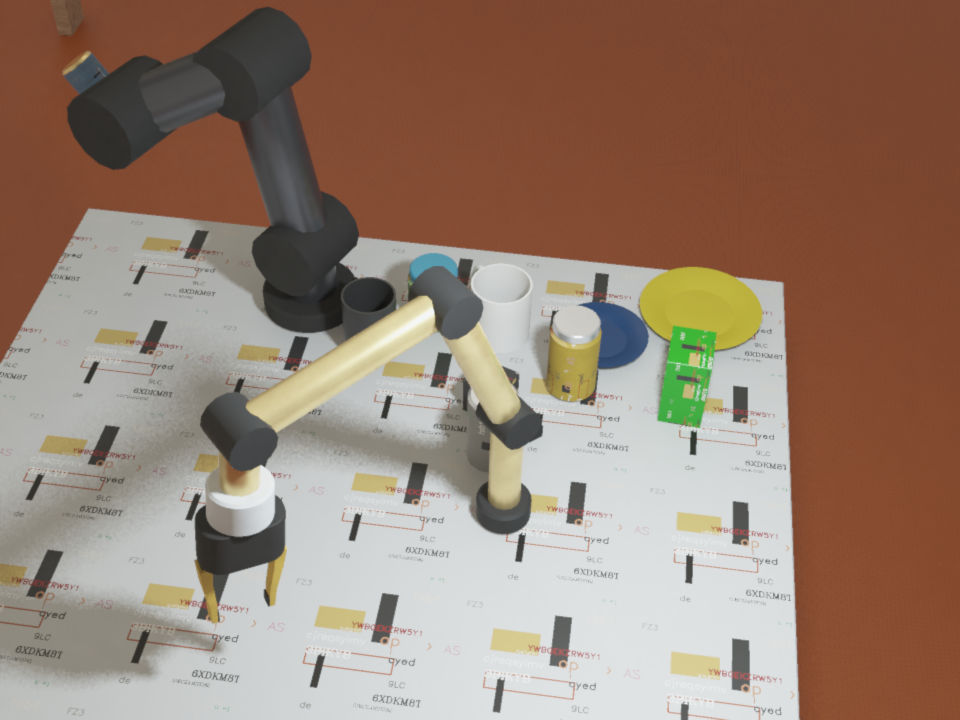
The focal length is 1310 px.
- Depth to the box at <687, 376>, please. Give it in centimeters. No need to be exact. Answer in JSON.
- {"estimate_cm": 176}
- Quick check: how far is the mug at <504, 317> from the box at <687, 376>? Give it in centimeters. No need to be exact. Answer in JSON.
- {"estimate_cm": 28}
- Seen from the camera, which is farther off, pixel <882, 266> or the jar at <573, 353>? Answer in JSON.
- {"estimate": "pixel <882, 266>"}
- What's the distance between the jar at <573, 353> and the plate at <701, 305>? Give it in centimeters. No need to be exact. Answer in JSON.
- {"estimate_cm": 31}
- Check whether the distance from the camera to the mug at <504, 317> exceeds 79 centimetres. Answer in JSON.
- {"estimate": true}
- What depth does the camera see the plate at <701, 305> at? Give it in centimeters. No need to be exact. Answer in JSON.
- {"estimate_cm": 199}
